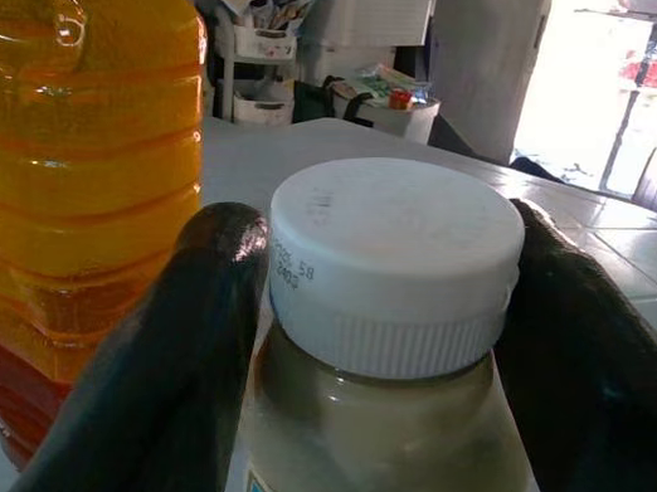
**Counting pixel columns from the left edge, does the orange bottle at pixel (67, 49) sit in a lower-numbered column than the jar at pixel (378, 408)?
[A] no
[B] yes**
[B]

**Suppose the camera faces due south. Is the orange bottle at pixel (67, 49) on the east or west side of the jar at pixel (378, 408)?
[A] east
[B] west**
[A]

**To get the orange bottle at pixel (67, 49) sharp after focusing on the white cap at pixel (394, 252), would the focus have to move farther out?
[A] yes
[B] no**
[A]

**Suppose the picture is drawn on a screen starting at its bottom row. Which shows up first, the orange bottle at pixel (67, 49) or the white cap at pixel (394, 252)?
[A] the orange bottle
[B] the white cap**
[B]

